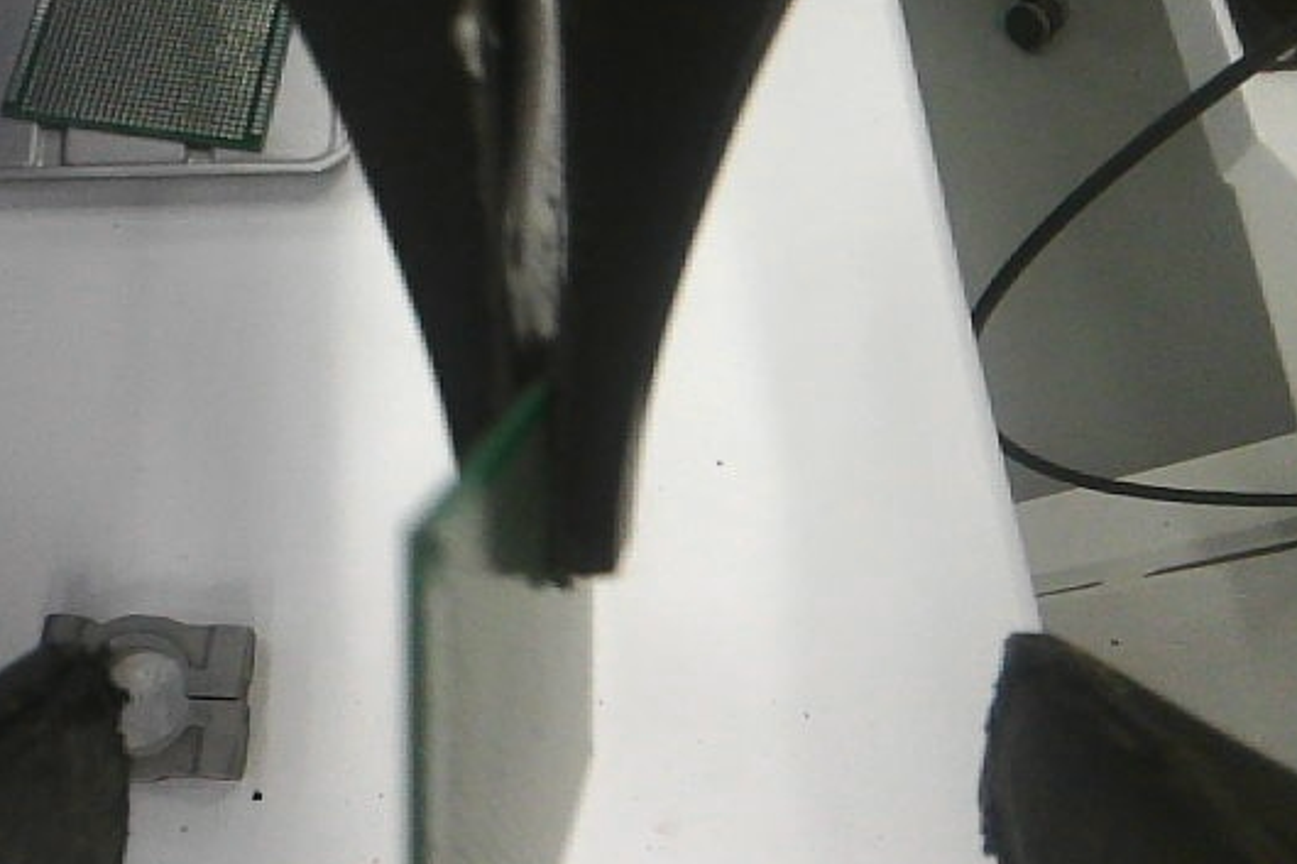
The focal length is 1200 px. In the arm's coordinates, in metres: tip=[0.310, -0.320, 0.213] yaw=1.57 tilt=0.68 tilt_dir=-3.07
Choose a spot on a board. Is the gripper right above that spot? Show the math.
Board: pixel (490, 818)
Where the gripper would land: (537, 792)
Gap right in the picture ≈ -0.004 m
Gap up in the picture ≈ -0.002 m
Picture right, in the arm's axes = (cos(yaw), sin(yaw)) = (cos(1.57), sin(1.57)) = (0.001, 1.000)
Picture up, in the arm's axes = (-sin(yaw), cos(yaw)) = (-1.000, 0.001)
Move = gap right × picture right + gap up × picture up = -0.004 × (0.001, 1.000) + (-0.002) × (-1.000, 0.001) = (0.002, -0.004) m
Goal = tip + move = (0.310, -0.320) + (0.002, -0.004) = (0.312, -0.324) m
Distance to move = √(0.002² + (-0.004)²) = 0.004 m
Lined up (within 0.02 m)? 0.004 < 0.02, so yes
